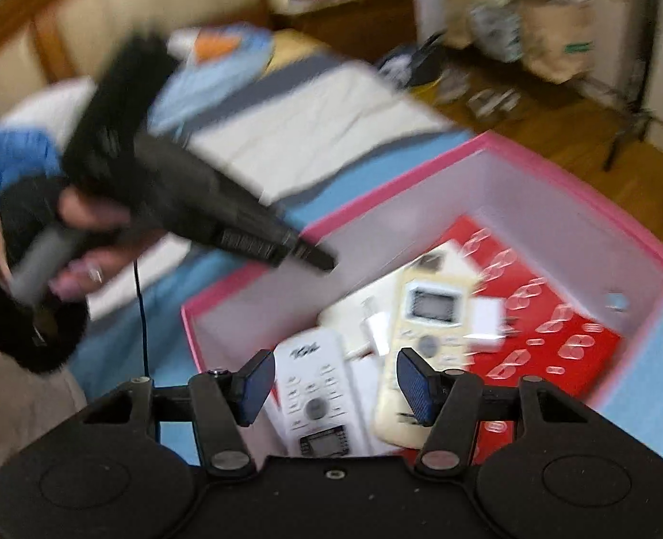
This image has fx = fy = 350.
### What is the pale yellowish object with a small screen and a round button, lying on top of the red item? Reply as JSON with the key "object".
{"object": "remote control"}

### Which of these two is further from the camera: the cream remote at x=428, y=319, the spot at pixel x=441, y=30? Answer in a sentence.
Between the cream remote at x=428, y=319 and the spot at pixel x=441, y=30, the more distant from the lens is the spot at pixel x=441, y=30.

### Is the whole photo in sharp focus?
No, much of it is blurry, including the hand and the dark device at the left.

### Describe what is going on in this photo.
An open bin with a pink rim sits on a bed with a blue, white and grey striped cover, holding remotes and a red item with a pale pattern. A hand at the left holds a dark device over the bin, and black gripper jaws reach in from the bottom of the view. Behind the bed there is a wooden floor with bags and other things on it.

### depth from camera for the box at x=579, y=194
Give it in centimetres. Answer in a sentence.
The image puts the box at x=579, y=194 at a depth of 22.3 centimetres.

